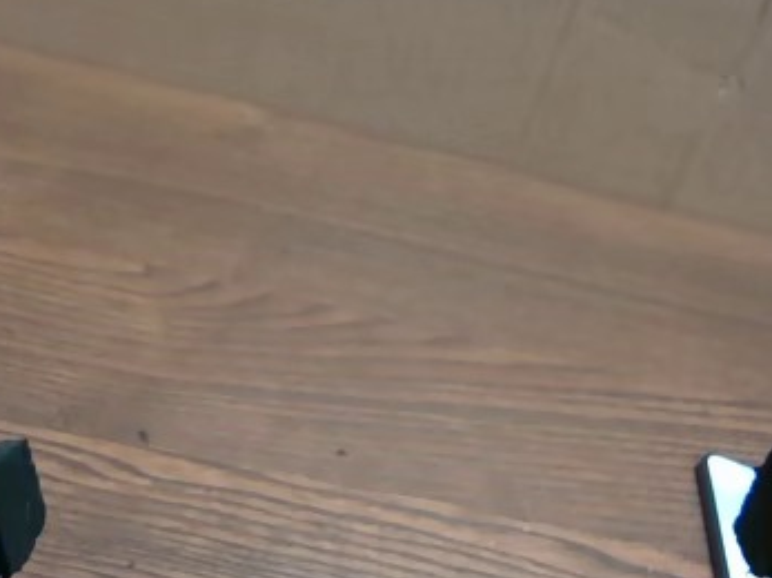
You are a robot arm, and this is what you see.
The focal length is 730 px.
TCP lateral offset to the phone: 17.7 cm right
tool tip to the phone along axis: 19.0 cm
